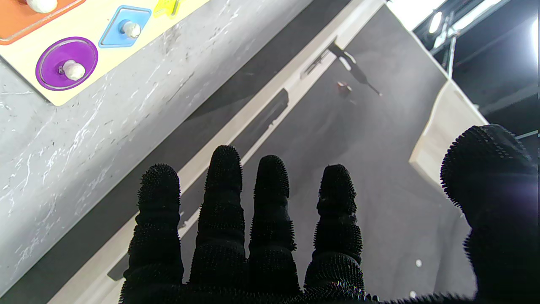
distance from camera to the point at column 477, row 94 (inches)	130.5
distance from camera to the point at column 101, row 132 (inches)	11.3
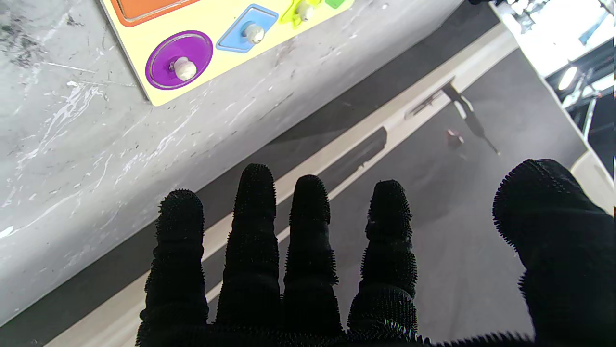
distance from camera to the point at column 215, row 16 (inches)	6.5
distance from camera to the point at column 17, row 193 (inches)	6.9
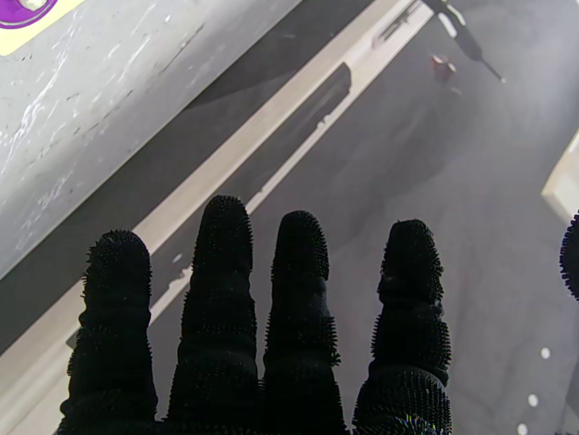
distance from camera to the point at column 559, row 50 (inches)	34.3
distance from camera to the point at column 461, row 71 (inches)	29.3
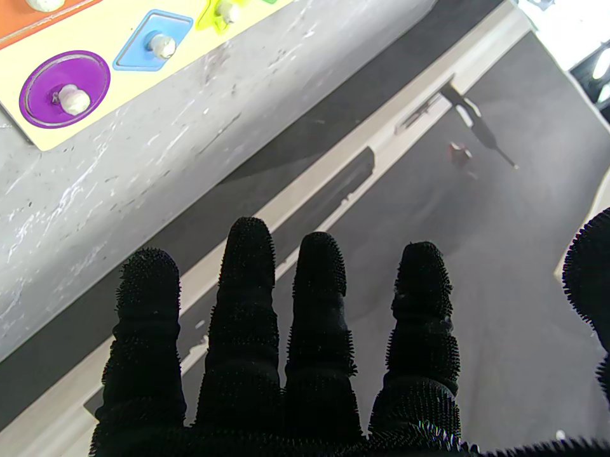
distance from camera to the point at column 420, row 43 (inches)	30.6
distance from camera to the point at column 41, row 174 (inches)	8.8
